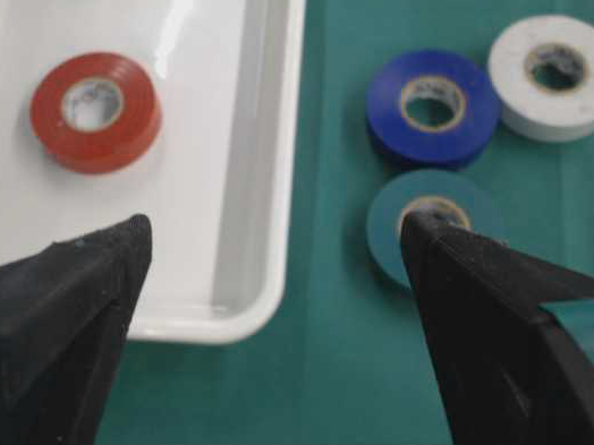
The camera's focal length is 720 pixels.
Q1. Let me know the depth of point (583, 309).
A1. ~4.0 inches

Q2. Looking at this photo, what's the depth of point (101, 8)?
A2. ~18.6 inches

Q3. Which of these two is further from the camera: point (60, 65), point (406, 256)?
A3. point (60, 65)

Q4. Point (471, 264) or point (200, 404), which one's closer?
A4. point (471, 264)

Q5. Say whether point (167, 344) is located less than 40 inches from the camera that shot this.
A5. yes

